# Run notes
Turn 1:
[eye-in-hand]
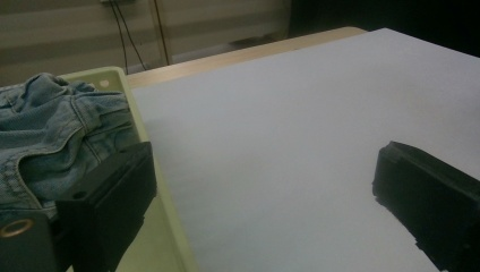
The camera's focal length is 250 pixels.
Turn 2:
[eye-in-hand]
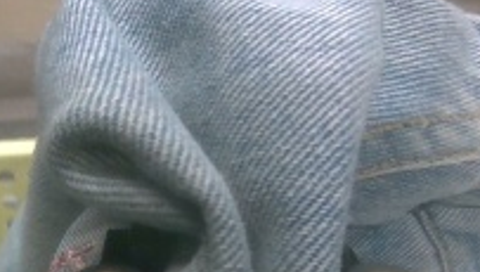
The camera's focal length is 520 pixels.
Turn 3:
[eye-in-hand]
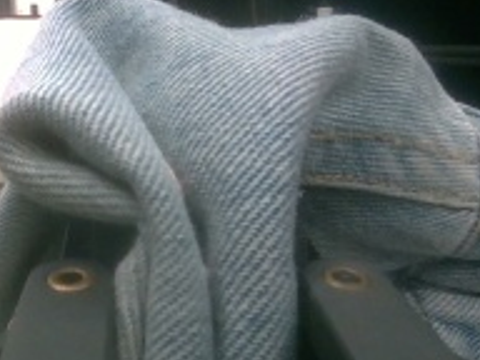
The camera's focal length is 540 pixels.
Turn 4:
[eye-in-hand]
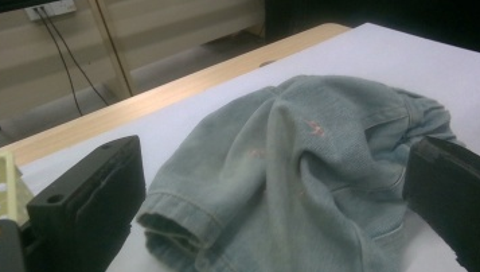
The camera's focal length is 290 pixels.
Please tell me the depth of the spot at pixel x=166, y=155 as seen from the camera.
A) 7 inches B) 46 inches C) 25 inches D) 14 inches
D)
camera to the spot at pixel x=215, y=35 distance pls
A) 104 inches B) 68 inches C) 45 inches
B)
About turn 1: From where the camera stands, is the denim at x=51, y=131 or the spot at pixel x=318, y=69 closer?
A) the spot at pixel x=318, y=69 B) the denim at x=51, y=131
B)
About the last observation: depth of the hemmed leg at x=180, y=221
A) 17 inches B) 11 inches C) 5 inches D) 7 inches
D)
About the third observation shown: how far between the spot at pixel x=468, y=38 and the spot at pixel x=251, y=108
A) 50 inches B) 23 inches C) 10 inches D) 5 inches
A)
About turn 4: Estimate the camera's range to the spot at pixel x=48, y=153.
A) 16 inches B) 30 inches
A)
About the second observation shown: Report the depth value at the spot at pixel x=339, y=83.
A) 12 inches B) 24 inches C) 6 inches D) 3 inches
D)
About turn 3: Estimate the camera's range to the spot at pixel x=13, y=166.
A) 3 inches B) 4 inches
A)
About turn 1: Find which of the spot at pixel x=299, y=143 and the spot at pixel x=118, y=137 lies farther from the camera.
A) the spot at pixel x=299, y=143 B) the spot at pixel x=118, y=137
A)
